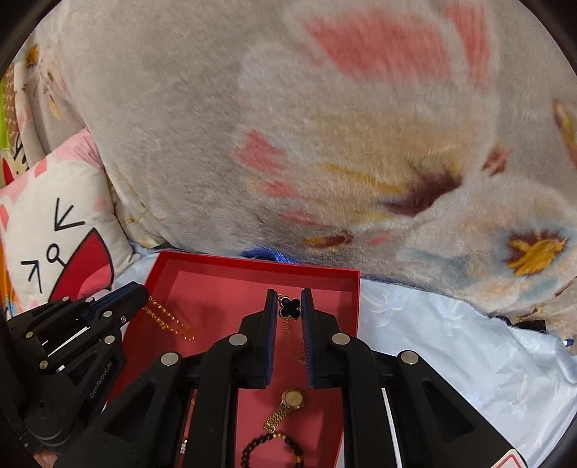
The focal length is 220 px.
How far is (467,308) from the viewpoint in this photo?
6.92 inches

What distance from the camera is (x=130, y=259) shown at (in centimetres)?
36.3

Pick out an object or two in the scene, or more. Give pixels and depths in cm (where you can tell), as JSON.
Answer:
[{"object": "black clover pendant", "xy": [289, 308], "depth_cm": 14.0}, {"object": "dark bead bracelet", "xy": [274, 450]}, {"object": "red tray", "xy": [170, 260], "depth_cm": 26.7}, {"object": "pale blue sheet", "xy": [451, 342], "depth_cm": 16.6}, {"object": "cartoon-face pillow", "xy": [61, 230]}, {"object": "fluffy floral blanket", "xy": [325, 144], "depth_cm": 12.4}]

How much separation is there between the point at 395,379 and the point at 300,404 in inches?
6.09

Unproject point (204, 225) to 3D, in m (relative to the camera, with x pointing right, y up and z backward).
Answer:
(-0.111, 0.022, -0.277)

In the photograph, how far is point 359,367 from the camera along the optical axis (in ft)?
0.206

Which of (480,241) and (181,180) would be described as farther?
(181,180)

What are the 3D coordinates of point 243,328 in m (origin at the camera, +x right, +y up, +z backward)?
(-0.020, -0.037, -0.089)

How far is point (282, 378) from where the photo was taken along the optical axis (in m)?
0.195

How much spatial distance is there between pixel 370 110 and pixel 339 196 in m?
0.069

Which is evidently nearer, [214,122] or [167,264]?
[214,122]

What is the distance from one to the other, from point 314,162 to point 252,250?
0.573 feet

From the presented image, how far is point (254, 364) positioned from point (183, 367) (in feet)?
0.086

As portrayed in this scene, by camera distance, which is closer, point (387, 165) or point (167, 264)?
point (387, 165)

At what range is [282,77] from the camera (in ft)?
0.319

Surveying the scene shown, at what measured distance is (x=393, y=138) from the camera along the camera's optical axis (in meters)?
0.102

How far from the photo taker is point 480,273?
14.4cm

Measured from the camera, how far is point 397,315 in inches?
8.02
